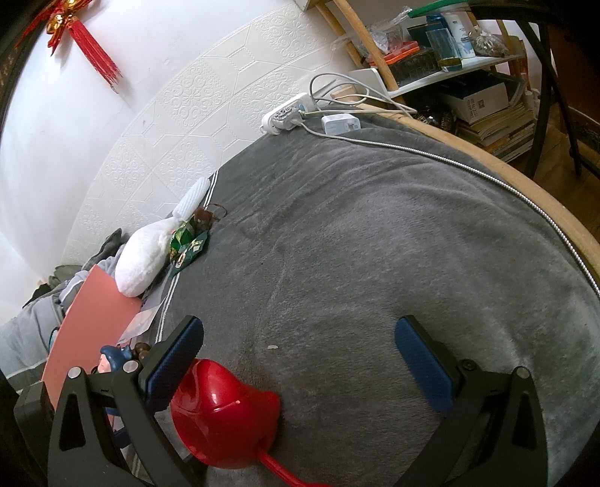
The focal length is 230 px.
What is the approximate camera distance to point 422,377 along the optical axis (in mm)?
68

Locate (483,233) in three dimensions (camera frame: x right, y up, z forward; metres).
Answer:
(0.099, 0.007, 0.093)

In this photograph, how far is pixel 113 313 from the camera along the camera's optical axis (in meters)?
0.293

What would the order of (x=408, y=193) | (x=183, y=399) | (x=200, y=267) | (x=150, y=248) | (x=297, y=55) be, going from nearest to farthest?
(x=183, y=399) < (x=408, y=193) < (x=200, y=267) < (x=150, y=248) < (x=297, y=55)

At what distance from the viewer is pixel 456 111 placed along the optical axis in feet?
1.266

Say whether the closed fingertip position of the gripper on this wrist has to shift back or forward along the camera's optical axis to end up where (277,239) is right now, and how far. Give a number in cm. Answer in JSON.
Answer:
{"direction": "forward", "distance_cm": 6.7}

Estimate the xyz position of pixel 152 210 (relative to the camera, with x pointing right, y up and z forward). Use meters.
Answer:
(-0.466, 0.121, 0.643)

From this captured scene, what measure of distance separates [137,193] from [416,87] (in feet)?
2.641

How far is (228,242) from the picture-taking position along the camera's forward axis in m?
0.251

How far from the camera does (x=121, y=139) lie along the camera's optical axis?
0.486 meters

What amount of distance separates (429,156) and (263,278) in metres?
0.170

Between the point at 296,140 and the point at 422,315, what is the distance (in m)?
0.323

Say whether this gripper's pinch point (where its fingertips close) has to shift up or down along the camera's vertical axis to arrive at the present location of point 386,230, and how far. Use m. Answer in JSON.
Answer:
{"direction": "up", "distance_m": 0.047}

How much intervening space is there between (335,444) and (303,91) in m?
0.632

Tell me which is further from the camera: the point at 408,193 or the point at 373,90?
the point at 373,90

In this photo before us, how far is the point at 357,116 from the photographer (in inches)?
11.80

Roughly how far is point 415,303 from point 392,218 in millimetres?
59

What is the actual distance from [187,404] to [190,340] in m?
0.031

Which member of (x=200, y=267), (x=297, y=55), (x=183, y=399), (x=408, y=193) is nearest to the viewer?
(x=183, y=399)

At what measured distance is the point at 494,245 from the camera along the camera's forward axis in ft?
0.282

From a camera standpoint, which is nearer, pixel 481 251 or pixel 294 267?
pixel 481 251

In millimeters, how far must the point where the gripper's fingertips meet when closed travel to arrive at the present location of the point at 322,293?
18

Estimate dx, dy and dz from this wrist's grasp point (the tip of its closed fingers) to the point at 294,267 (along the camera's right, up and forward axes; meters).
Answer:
(-0.003, 0.023, 0.031)

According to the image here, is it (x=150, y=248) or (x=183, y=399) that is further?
(x=150, y=248)

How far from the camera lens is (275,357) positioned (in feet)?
0.398

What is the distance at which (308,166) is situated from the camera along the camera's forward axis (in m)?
0.247

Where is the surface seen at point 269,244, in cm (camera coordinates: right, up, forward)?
(-2.3, 0.3, 19.9)
